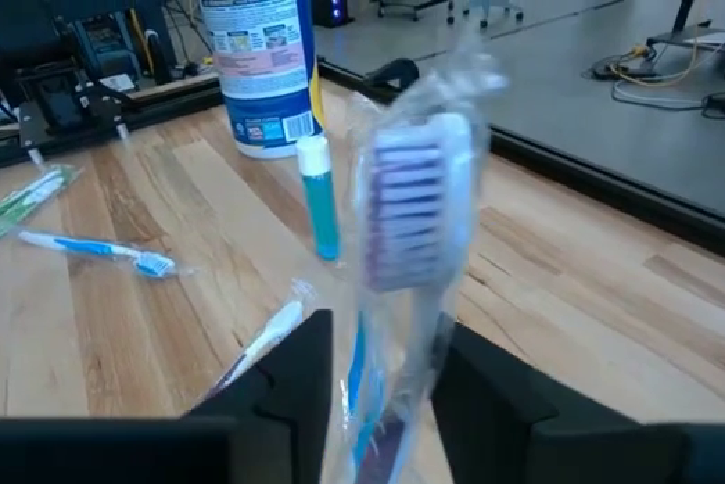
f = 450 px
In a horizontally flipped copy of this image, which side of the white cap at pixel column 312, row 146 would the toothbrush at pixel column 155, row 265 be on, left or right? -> right
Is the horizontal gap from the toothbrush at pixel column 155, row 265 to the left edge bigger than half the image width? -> no
